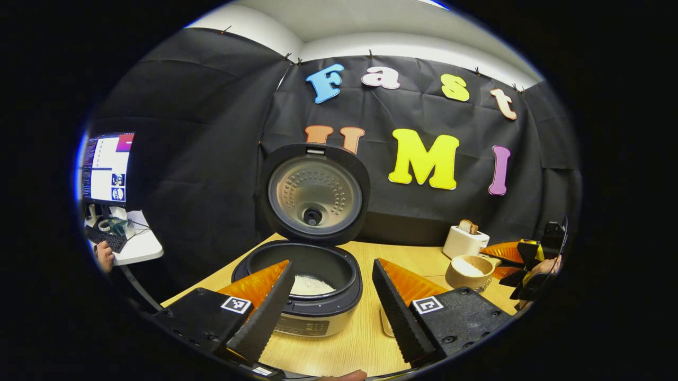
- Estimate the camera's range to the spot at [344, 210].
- Approx. 0.330 metres.
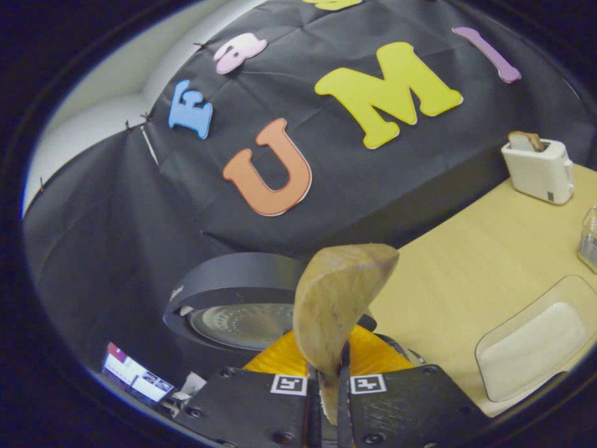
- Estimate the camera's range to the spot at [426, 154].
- Approx. 0.501 metres.
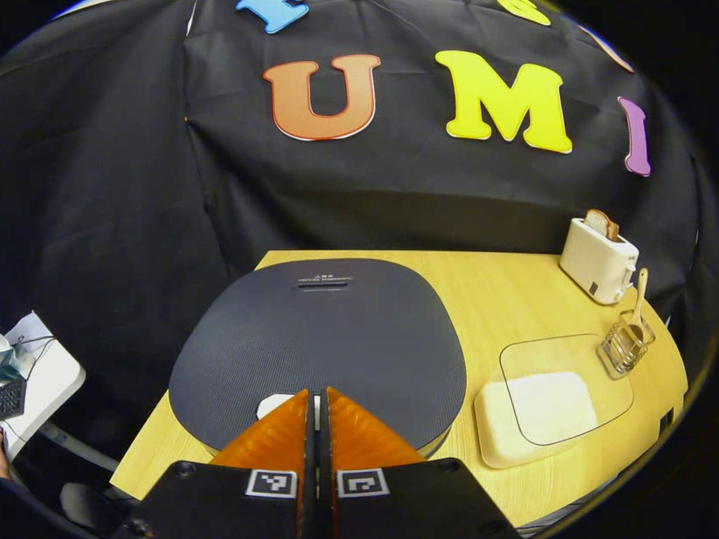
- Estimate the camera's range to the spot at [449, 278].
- Approx. 0.610 metres.
